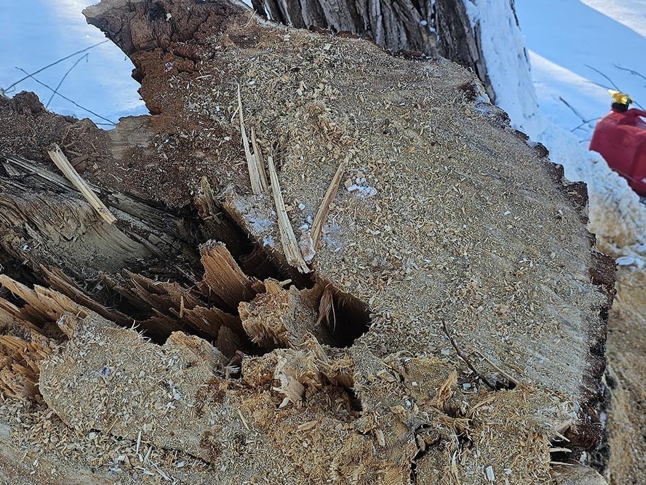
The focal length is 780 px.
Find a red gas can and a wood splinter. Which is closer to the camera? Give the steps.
Red gas can: pixel (637, 145), depth ≈ 229.4 cm
Wood splinter: pixel (285, 224), depth ≈ 112.8 cm
Depths: 112.8 < 229.4
Closer: wood splinter
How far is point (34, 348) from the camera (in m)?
1.033
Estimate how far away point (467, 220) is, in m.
1.141
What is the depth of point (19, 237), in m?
1.159
